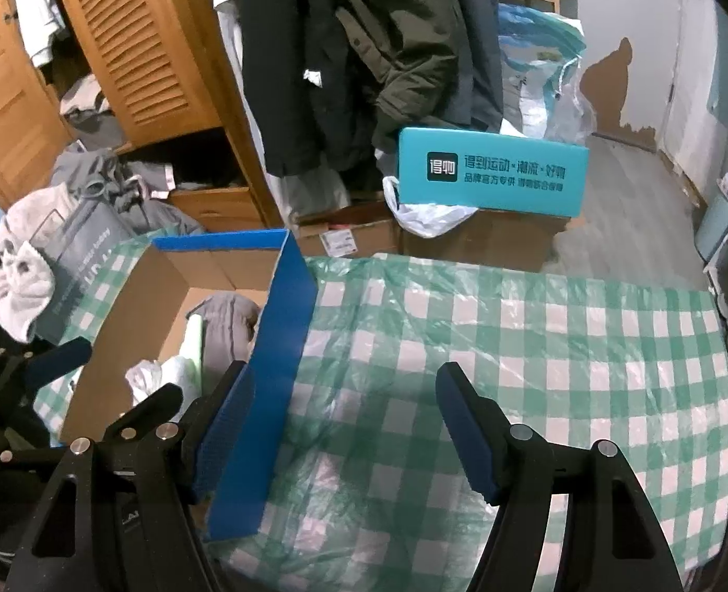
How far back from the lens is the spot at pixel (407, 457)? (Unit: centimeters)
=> Maybe 28.6 cm.
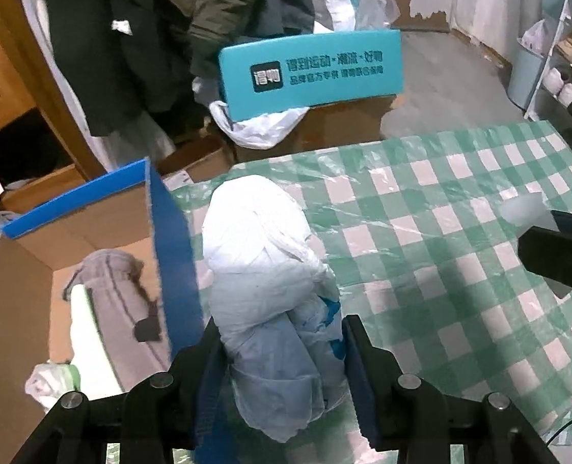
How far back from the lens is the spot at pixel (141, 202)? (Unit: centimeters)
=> Maybe 30.4 cm.
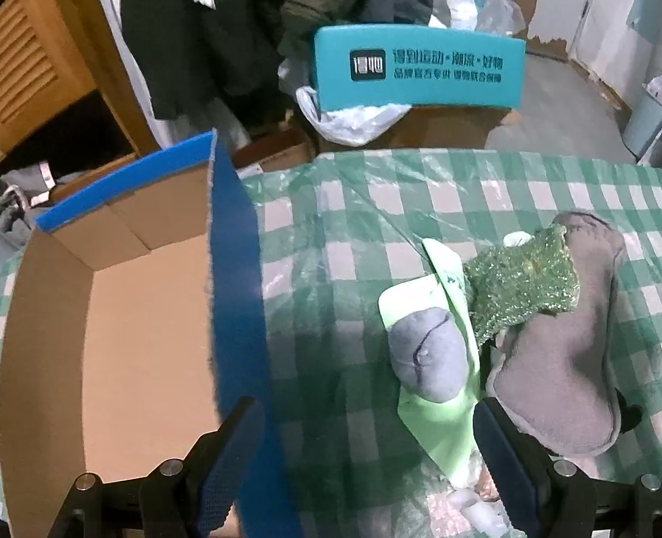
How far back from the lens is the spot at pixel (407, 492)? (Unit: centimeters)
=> Maybe 18.2 cm.
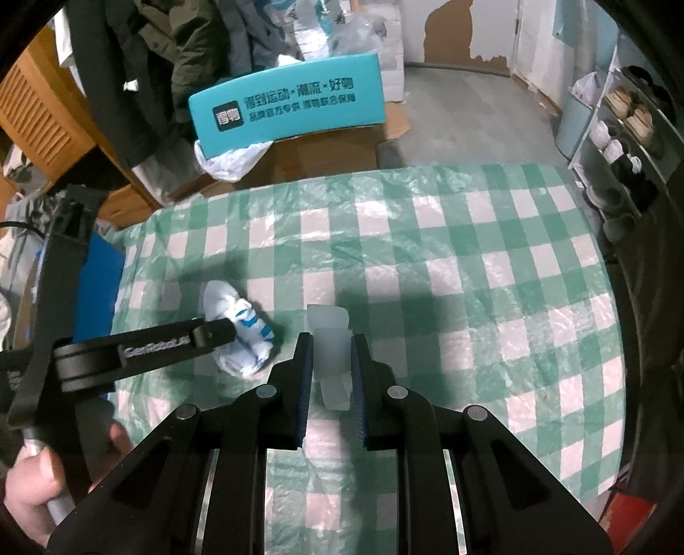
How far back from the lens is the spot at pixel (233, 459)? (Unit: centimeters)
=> Maybe 4.8 cm.
